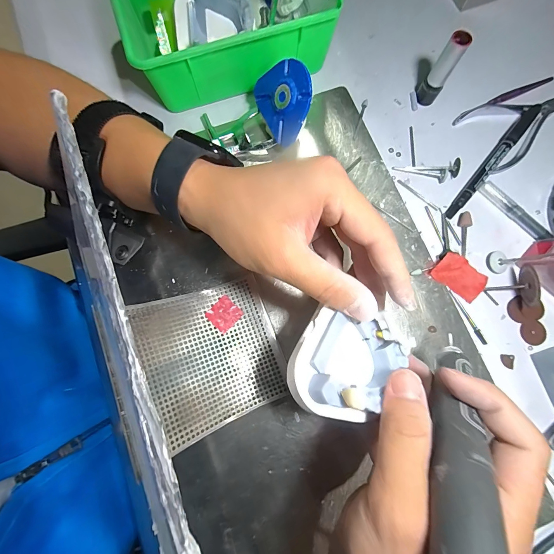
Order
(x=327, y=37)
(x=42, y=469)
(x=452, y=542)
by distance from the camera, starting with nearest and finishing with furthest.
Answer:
(x=452, y=542) → (x=42, y=469) → (x=327, y=37)

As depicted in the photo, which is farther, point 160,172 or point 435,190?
point 435,190

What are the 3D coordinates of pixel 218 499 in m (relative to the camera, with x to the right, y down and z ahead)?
(-0.043, 0.163, 0.211)

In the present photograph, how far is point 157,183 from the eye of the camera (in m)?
0.179

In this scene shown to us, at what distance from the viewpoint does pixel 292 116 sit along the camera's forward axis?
0.785 ft

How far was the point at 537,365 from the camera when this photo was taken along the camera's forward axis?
23.1cm

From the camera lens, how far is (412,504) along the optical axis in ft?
0.402

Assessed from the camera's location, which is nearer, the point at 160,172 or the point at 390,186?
the point at 160,172

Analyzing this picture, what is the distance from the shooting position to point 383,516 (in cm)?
12.5

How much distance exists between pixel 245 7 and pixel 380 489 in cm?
34.7

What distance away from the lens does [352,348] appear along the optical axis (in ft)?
0.579

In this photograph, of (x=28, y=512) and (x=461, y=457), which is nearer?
(x=461, y=457)

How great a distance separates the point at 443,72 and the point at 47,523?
0.454 meters

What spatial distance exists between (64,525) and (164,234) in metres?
0.220

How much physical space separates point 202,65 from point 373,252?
20.8cm

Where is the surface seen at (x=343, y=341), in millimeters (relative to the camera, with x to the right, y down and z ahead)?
(40, 39, 173)

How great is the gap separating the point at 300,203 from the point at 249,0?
21.0 centimetres

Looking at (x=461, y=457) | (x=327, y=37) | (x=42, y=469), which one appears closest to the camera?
(x=461, y=457)

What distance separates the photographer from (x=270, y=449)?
0.219 meters

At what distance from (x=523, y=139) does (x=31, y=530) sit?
480 mm

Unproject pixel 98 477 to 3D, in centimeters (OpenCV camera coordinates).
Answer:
(-14.2, 16.0, 23.0)

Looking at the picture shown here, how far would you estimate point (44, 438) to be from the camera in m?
0.215

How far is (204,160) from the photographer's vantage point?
17.9 cm
